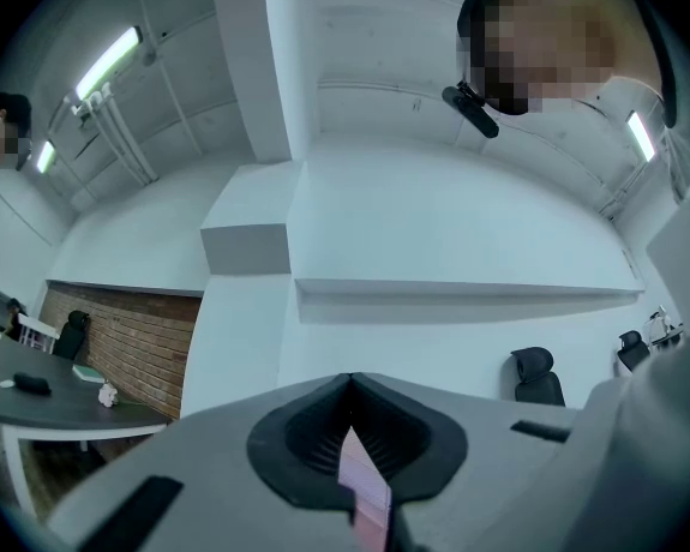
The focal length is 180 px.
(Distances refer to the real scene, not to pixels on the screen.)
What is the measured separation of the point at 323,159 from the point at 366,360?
54.96 inches

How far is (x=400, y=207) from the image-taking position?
0.977 m

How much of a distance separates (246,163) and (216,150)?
0.813 metres

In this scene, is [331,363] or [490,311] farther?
[490,311]

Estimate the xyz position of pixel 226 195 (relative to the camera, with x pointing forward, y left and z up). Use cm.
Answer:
(78.0, 59.5, 41.3)

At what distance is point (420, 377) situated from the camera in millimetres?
695

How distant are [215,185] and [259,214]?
1013mm

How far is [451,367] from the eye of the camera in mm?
707

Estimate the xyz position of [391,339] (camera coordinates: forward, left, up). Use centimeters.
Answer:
(78.3, -21.4, -28.8)

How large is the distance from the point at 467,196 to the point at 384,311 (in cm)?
101.3

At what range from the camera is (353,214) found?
942 mm

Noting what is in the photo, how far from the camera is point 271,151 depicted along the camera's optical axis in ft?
2.873

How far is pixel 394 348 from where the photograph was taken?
0.762m

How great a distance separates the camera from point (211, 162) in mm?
1472

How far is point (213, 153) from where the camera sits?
160.9 centimetres

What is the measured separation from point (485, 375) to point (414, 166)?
4.722ft

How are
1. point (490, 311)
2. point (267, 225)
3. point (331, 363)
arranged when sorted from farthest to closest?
point (490, 311)
point (331, 363)
point (267, 225)

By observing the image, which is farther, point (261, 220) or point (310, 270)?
point (310, 270)

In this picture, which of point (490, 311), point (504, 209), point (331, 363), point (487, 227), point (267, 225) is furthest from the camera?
point (504, 209)

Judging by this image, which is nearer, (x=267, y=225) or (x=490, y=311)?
(x=267, y=225)

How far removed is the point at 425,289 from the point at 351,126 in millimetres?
1719

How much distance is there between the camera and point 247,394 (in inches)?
19.95

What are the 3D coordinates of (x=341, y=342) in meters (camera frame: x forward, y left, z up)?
(0.780, 0.016, -0.300)
